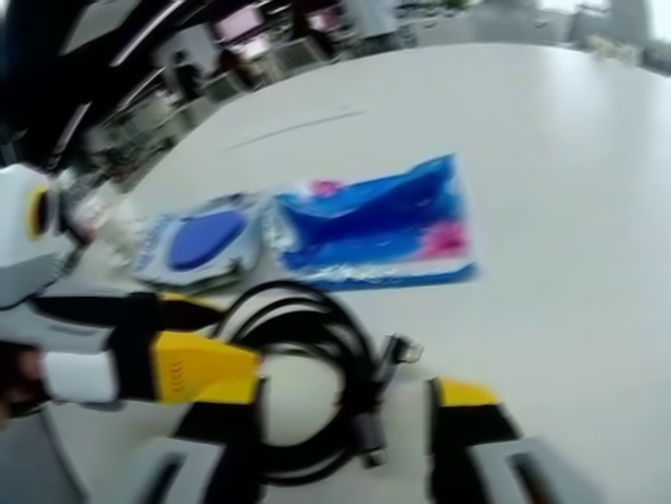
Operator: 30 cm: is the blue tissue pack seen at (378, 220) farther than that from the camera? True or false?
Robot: false
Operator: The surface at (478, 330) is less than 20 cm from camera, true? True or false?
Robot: true
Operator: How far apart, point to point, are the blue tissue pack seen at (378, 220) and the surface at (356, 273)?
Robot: 3.9 cm
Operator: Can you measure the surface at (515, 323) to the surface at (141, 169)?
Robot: 537.3 cm
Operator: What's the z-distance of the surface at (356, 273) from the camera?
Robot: 17.6 cm
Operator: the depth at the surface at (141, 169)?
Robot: 390.3 cm
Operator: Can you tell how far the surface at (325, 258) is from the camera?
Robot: 19.2 cm
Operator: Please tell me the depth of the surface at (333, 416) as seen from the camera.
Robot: 11.6 cm
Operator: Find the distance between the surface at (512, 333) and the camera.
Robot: 11.8 cm
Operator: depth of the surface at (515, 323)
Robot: 12.1 cm
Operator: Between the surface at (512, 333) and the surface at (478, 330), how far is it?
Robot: 1.9 cm
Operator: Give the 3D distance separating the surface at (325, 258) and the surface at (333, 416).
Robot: 10.5 cm
